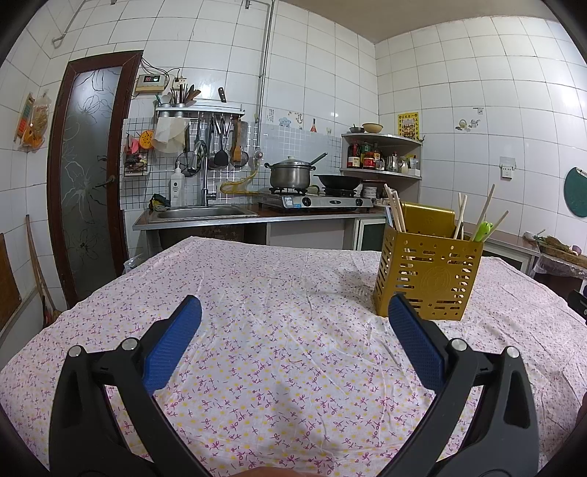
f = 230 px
Prompt: Let me know the depth of the green frog-topped utensil at (482, 231).
[A] 15.4 cm
[B] 23.7 cm
[C] 36.5 cm
[D] 56.3 cm
Response: B

Prompt: Let me know the depth of the wok at (339, 180).
[A] 73.2 cm
[B] 36.7 cm
[C] 146.1 cm
Response: C

Prompt: Let me know the depth of the floral cloth at (279, 323).
[A] 42.1 cm
[B] 27.4 cm
[C] 64.8 cm
Response: B

Prompt: Let me know the depth of the steel pot at (290, 174).
[A] 78.4 cm
[B] 126.8 cm
Response: B

Prompt: Let me know the depth of the point at (222, 277).
[A] 11.4 cm
[B] 17.1 cm
[C] 25.8 cm
[D] 38.9 cm
Response: D

Prompt: Let me know the depth of the point at (471, 168).
[A] 132.7 cm
[B] 66.4 cm
[C] 265.2 cm
[D] 33.2 cm
Response: A

Prompt: How far does the point at (150, 305) lie from the point of view of this shot?
[A] 56.5 cm
[B] 250.9 cm
[C] 26.8 cm
[D] 119.1 cm
Response: C

Prompt: Order the yellow perforated utensil holder at (429, 277) and the point at (161, 330) by distance to the camera: which is closest?
[A] the yellow perforated utensil holder at (429, 277)
[B] the point at (161, 330)
Response: B

